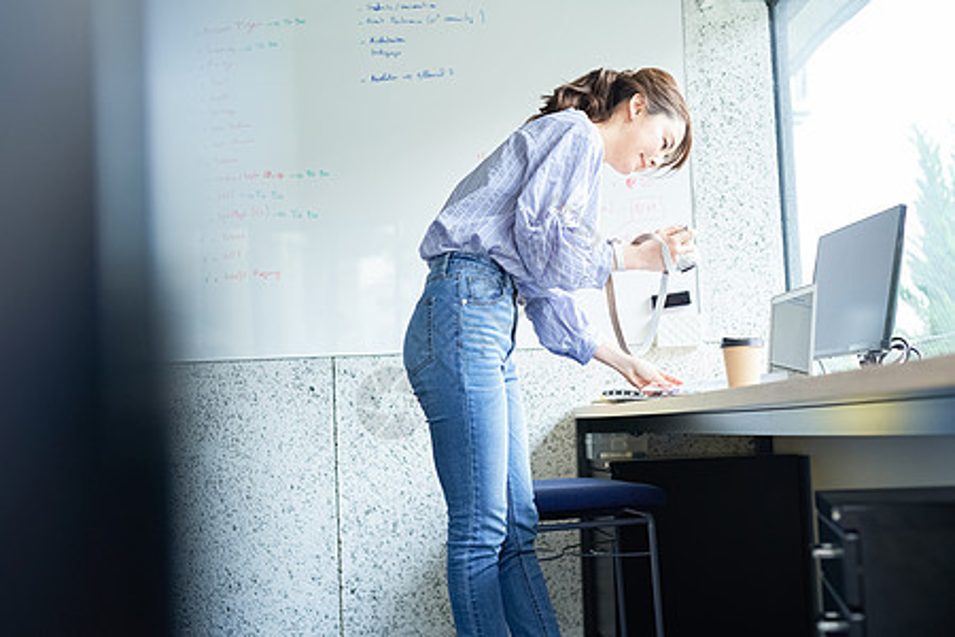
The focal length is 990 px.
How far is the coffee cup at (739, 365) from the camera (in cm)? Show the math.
Opposite edges: (742, 336), (742, 386)
Physical size ~ 10.3 cm
Apparent size = 386 - 336 = 50 px
Depth = focal length * physical size / apparent size = 990 * 10.3 / 50 = 203.9 cm
